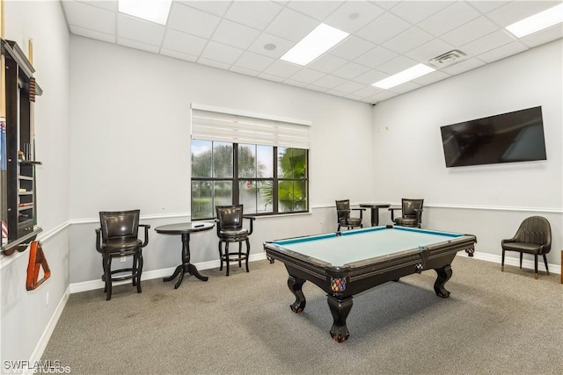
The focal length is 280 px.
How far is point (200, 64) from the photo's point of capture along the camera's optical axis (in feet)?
15.3

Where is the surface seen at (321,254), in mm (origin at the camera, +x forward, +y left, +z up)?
(2621, -377, -630)

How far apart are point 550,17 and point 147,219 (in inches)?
242

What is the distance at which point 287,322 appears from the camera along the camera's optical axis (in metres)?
2.75

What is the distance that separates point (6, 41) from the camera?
4.96 ft

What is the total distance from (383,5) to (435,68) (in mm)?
2357

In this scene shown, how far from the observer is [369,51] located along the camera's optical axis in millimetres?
4352

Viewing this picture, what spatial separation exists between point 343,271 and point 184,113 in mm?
3686

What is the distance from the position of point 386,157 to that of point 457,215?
6.69ft

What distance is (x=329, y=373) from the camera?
199 centimetres

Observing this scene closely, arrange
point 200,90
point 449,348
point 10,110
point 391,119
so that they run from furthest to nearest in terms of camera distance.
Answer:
1. point 391,119
2. point 200,90
3. point 449,348
4. point 10,110

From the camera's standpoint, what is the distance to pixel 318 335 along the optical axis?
249 cm

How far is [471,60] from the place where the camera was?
4.72m

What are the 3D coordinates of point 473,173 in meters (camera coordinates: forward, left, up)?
(5.15, -3.56, 0.26)

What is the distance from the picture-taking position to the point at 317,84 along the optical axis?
18.6ft

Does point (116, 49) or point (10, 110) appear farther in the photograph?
point (116, 49)

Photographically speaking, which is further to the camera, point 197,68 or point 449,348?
point 197,68

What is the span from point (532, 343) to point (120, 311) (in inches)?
156

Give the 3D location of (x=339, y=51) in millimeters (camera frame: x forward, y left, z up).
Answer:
(4340, -899, 2126)

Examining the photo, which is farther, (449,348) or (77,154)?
(77,154)

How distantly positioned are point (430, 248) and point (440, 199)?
3.45 metres

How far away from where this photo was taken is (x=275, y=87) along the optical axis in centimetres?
550

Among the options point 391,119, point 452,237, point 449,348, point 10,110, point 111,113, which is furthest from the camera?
point 391,119
